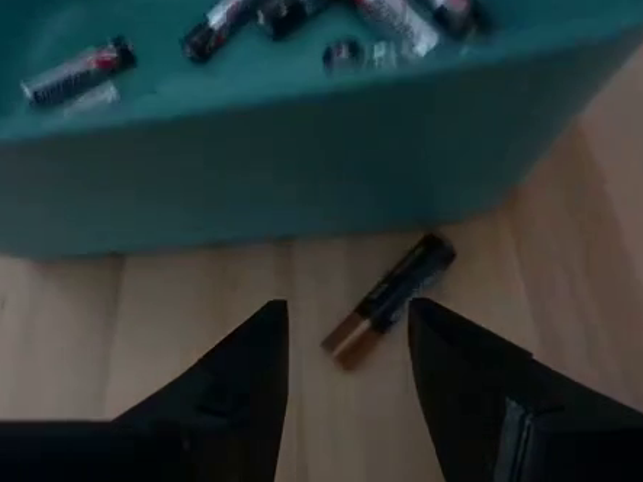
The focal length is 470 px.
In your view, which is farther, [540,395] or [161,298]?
[161,298]

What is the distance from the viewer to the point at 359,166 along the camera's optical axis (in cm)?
8.9

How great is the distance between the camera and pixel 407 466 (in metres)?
0.113

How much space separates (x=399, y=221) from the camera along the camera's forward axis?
0.421ft

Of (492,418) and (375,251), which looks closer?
(492,418)

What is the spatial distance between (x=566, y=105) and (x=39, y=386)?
0.149m

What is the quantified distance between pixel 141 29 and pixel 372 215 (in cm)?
12.9

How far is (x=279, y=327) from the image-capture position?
8.9 cm

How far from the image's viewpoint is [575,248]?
12.9cm

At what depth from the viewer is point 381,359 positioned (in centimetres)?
12.4

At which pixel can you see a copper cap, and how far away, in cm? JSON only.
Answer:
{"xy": [354, 338], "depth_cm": 12.3}

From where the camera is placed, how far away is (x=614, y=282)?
125 mm

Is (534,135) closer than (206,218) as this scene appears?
Yes

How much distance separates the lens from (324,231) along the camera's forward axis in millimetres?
132

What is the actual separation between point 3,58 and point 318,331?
0.513 ft

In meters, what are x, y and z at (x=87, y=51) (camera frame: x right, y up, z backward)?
(-0.093, 0.075, -0.181)

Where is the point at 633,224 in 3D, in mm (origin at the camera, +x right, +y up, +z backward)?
(84, 5, -130)
